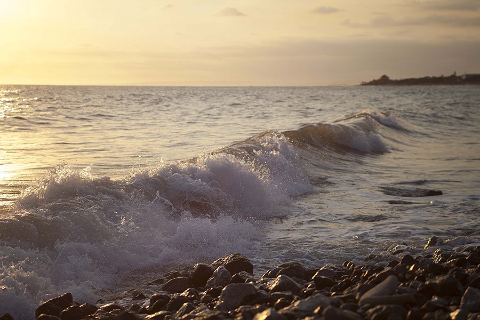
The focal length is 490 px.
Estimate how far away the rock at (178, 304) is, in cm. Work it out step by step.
Edges: (166, 310), (185, 296)
Physical size ≈ 21.2 cm
Size in pixels = √((185 - 166)² + (310 - 296)²) = 24 px
Depth = focal length · physical size / size in pixels = 490 · 21.2 / 24 = 432.8 cm
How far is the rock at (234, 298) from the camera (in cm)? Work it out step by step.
Edges: (217, 309), (251, 283)
Physical size ≈ 36.5 cm
Size in pixels = √((251 - 217)² + (309 - 283)²) = 43 px
Depth = focal length · physical size / size in pixels = 490 · 36.5 / 43 = 415.9 cm
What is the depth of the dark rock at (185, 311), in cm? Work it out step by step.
Edges: (174, 318), (193, 304)
Physical size ≈ 19.9 cm
Size in pixels = √((193 - 174)² + (318 - 304)²) = 24 px
Depth = focal length · physical size / size in pixels = 490 · 19.9 / 24 = 406.3 cm
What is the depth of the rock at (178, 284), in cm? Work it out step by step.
Edges: (161, 289), (191, 281)
Physical size ≈ 32.4 cm
Size in pixels = √((191 - 161)² + (289 - 281)²) = 31 px
Depth = focal length · physical size / size in pixels = 490 · 32.4 / 31 = 512.1 cm
